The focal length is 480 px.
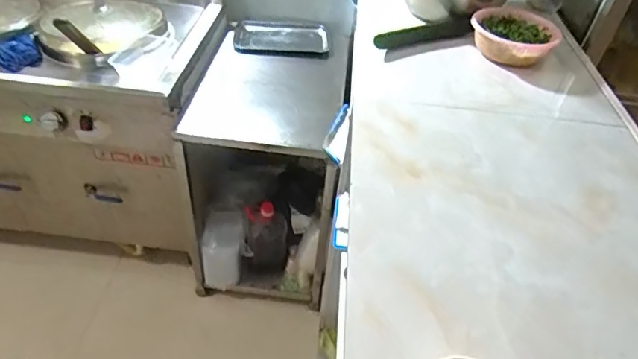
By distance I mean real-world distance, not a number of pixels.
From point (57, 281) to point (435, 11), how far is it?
1.429 metres

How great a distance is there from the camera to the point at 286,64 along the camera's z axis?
1.377m

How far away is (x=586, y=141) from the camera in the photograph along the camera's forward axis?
783 mm

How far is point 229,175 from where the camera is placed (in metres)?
1.480

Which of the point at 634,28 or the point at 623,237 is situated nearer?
the point at 623,237

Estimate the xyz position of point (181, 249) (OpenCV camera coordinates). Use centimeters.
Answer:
(-43.7, 22.1, 152.6)

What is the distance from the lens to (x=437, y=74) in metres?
0.925

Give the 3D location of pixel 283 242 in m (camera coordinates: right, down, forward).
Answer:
(-0.110, 0.195, 1.488)

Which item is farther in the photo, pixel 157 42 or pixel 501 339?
pixel 157 42

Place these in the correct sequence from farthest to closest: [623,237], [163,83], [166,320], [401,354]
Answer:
1. [166,320]
2. [163,83]
3. [623,237]
4. [401,354]

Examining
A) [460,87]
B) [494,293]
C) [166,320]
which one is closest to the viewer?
[494,293]

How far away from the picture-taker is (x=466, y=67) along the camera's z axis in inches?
37.64

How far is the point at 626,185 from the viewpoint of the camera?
2.353 ft

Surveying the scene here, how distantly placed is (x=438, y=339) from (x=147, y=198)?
1037mm

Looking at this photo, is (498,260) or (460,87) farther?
(460,87)

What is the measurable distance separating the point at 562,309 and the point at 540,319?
3.5 centimetres

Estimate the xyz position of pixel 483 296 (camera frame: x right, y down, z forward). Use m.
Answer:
(0.194, 0.138, 0.566)

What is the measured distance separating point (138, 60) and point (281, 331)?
0.912 m

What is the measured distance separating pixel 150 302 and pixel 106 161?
0.549 m

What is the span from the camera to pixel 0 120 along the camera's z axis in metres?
1.207

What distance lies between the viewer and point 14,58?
1.109 metres

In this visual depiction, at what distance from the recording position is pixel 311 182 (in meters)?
1.669

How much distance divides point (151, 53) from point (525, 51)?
2.889ft
